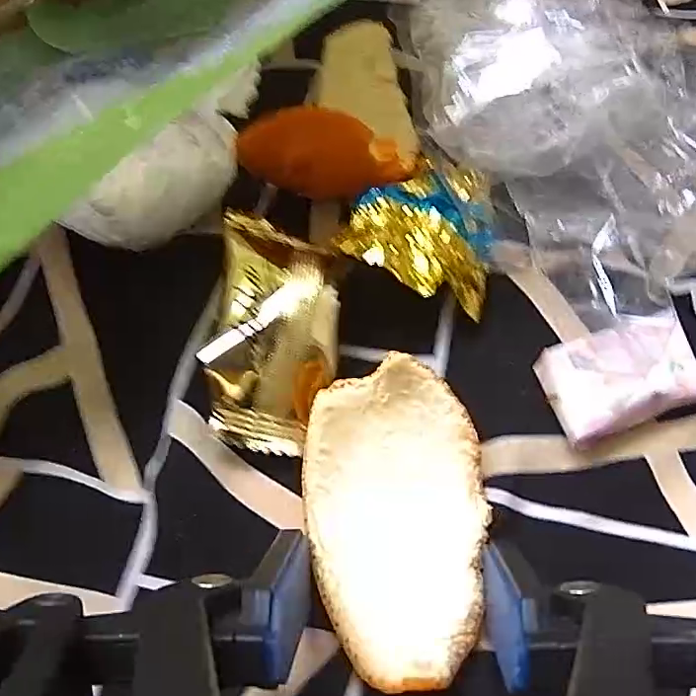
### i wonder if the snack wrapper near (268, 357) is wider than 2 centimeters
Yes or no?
Yes.

